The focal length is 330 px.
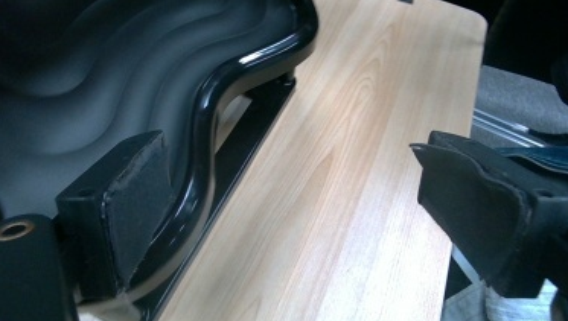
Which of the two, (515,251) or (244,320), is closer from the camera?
(515,251)

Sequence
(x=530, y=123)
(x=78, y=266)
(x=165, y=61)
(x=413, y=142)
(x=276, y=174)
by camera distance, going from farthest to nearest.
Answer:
1. (x=530, y=123)
2. (x=413, y=142)
3. (x=276, y=174)
4. (x=165, y=61)
5. (x=78, y=266)

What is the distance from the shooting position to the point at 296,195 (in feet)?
0.934

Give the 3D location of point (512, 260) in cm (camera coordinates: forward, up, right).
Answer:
(7.5, -2.2, 5.0)

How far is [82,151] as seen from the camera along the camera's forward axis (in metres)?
0.153

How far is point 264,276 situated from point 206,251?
1.86 inches

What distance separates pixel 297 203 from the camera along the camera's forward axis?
281mm

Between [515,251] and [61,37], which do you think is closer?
[515,251]

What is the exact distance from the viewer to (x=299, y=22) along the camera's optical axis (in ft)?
0.831

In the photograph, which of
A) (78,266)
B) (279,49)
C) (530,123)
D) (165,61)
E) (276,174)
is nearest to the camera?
(78,266)

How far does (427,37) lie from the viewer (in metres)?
0.432

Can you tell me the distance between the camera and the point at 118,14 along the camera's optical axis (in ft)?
0.614

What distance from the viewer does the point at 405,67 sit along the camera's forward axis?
0.395 m

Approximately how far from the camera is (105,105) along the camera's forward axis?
16.6cm

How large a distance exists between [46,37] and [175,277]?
165 millimetres

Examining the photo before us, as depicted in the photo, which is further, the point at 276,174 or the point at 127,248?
the point at 276,174

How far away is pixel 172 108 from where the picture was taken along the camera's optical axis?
0.182m

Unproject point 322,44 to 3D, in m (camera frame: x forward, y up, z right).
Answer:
(0.397, 0.139, 0.045)

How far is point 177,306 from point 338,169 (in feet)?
0.568

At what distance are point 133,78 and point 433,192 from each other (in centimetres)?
16.1

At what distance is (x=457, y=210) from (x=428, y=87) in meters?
0.328

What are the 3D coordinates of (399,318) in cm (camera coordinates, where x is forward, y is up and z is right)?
(24.3, -11.4, 8.3)
